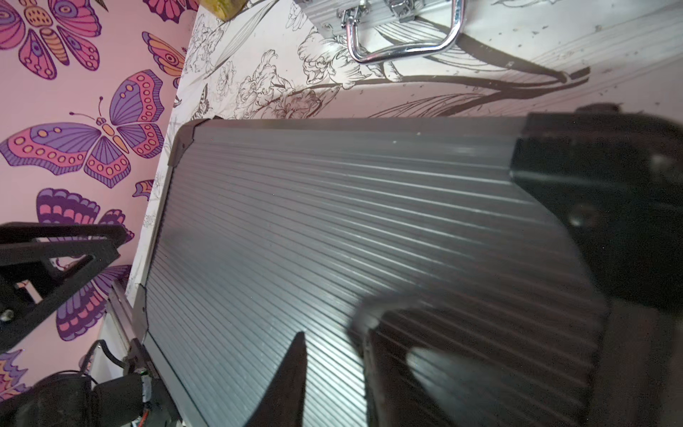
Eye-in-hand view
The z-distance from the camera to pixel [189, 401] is 0.162 m.
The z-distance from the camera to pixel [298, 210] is 0.130 m.
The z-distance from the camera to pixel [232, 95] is 0.384 m.
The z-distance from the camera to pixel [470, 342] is 0.078 m.
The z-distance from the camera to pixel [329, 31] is 0.264 m.
